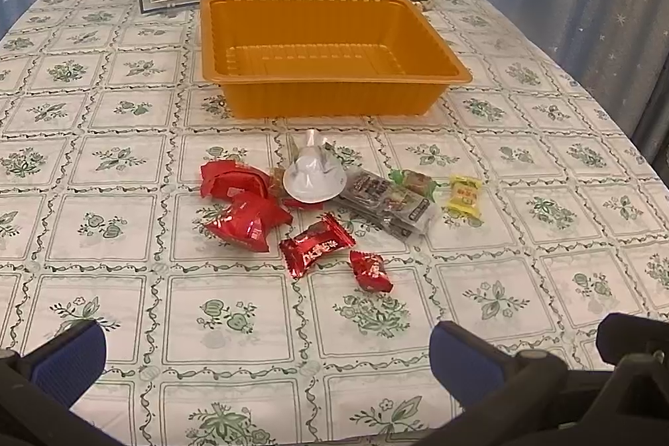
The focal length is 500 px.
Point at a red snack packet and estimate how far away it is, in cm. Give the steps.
Location: (327, 235)
Endpoints: (285, 261), (342, 227)
Apparent size = sqrt((342 - 285)^2 + (261 - 227)^2) = 66 px
Actual size: about 5.1 cm
Distance = focal length * actual size / apparent size = 500 * 5.1 / 66 = 38.6 cm
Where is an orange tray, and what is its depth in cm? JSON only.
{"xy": [282, 55], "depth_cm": 59.2}
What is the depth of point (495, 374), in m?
0.097
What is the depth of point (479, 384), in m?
0.104
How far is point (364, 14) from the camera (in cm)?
59.5
